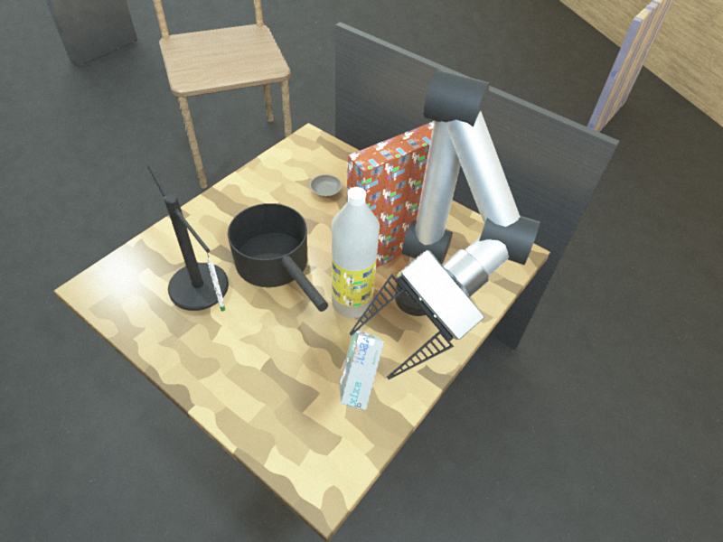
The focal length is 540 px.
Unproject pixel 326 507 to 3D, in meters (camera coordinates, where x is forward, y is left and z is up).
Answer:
(0.889, 0.058, -0.391)

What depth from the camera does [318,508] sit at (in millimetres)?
888

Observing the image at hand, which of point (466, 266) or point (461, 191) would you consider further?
point (461, 191)

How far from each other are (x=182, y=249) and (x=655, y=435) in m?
1.48

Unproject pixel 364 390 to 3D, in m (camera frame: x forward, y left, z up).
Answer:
(0.731, -0.004, -0.163)

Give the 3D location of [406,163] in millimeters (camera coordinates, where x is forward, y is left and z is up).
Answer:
(1025, -85, 206)

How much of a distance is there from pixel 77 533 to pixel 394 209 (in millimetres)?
1184

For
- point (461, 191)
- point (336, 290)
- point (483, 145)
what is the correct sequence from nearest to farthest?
point (483, 145), point (336, 290), point (461, 191)

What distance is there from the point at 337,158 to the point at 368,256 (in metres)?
0.56

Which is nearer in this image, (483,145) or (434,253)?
(483,145)

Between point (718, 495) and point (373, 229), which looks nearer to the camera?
point (373, 229)

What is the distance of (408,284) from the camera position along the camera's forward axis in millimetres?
812

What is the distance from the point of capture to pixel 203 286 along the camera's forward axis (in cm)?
115.3

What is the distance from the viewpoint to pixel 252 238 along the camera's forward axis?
1.26m

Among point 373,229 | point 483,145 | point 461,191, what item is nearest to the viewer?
point 483,145

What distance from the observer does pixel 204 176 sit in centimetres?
222.5

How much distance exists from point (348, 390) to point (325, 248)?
1.872ft

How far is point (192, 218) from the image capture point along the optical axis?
1.30m

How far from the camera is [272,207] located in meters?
1.21

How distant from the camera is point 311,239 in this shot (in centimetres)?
127.1

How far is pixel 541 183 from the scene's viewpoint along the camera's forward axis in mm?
1339

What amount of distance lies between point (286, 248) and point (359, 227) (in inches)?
13.62

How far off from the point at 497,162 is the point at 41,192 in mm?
2070
